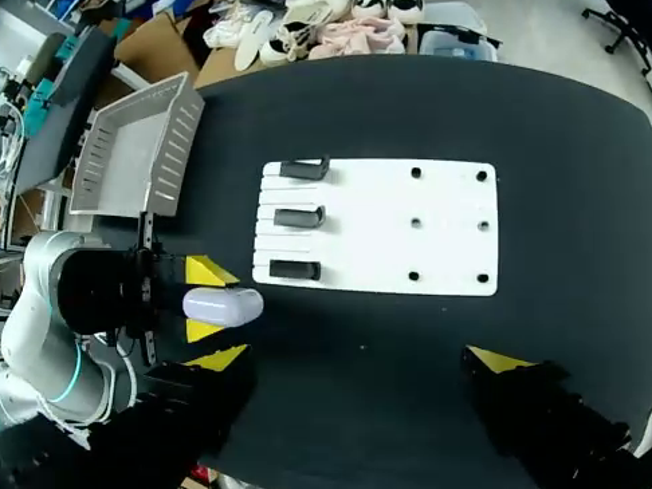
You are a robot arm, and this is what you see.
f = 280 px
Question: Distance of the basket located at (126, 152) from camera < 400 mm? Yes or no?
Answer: No.

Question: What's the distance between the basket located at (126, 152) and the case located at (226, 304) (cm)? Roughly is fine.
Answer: 57 cm.

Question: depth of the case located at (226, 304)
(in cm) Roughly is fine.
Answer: 17 cm.

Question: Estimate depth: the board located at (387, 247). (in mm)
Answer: 318 mm.

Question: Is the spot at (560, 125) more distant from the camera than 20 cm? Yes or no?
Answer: Yes.

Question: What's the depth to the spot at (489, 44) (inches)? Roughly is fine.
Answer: 31 in.

